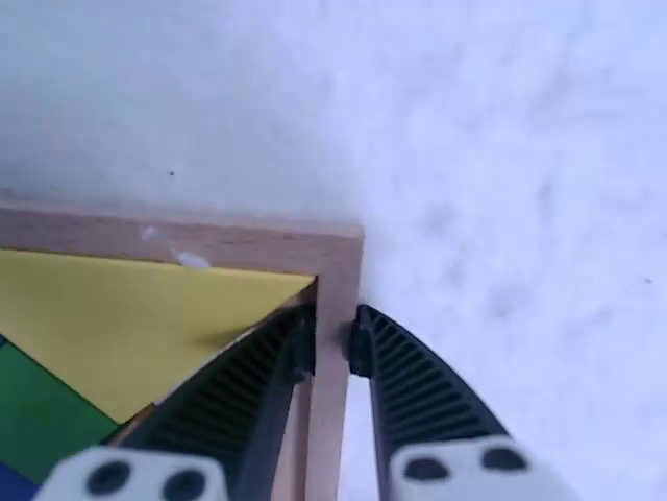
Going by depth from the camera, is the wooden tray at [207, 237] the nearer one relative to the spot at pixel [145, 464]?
no

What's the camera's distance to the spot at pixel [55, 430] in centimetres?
approximately 13.6 cm

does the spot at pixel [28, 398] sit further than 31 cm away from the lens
no

